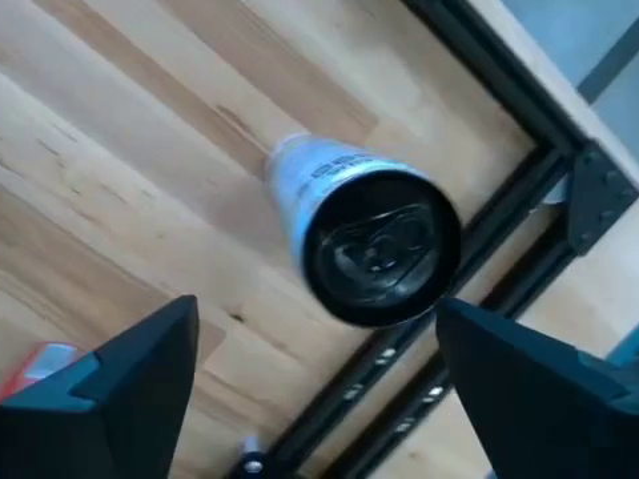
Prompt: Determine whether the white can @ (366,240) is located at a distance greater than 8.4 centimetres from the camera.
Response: yep

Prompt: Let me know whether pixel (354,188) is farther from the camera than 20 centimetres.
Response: nope

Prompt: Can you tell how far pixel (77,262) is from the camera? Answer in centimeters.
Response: 27.1 centimetres

